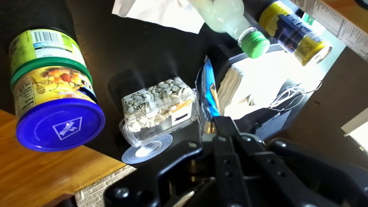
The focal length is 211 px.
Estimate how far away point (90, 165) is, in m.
2.299
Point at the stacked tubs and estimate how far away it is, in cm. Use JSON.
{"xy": [52, 86], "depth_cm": 22.3}
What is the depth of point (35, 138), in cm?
22.9
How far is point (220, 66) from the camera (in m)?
0.479
